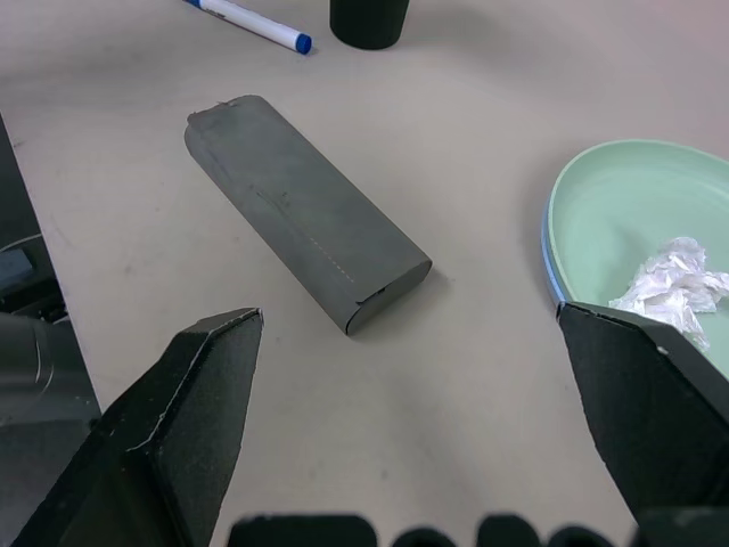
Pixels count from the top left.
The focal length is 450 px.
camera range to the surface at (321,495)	17.8cm.
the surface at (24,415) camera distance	40.9cm.
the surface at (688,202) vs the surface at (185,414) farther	The surface at (688,202).
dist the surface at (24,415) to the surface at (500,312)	43.7cm.
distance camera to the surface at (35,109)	26.3cm.
